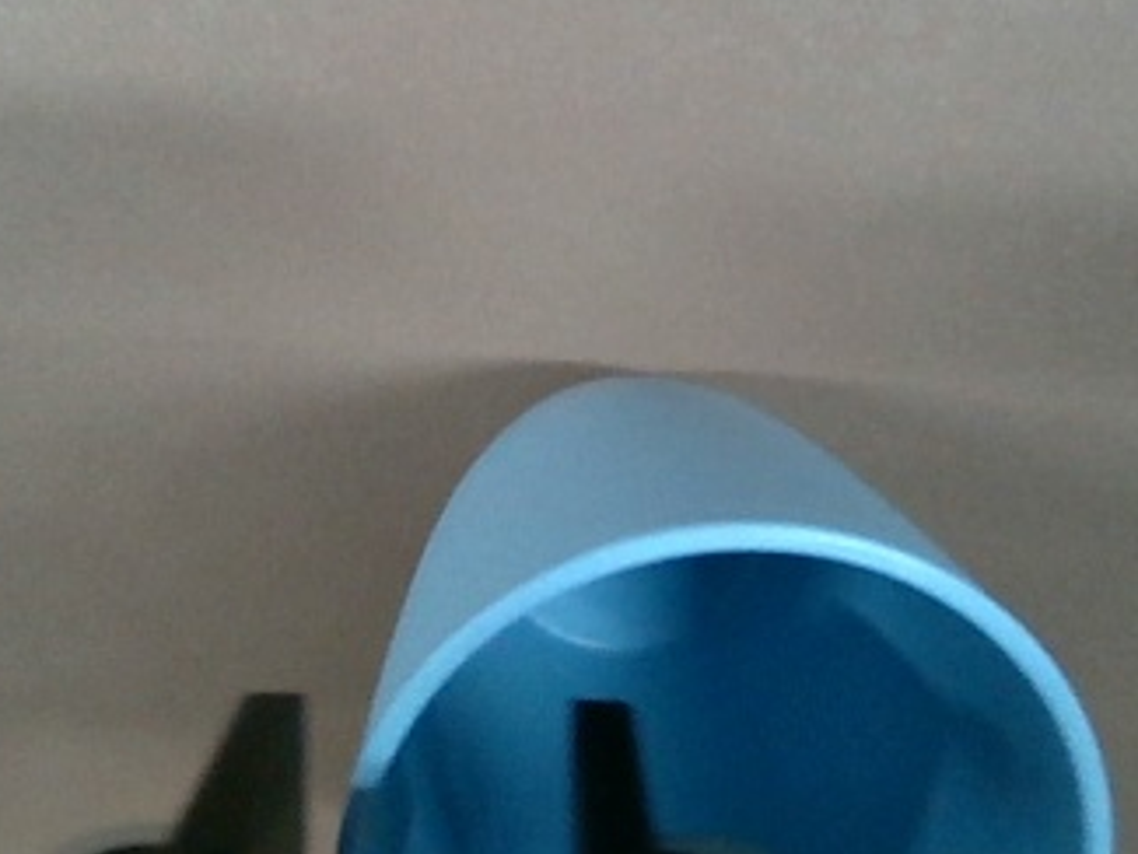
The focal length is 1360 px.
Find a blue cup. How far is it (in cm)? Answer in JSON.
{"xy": [653, 547], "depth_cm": 13.2}
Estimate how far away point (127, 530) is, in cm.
23.4
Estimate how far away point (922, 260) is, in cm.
22.2
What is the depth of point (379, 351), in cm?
22.6
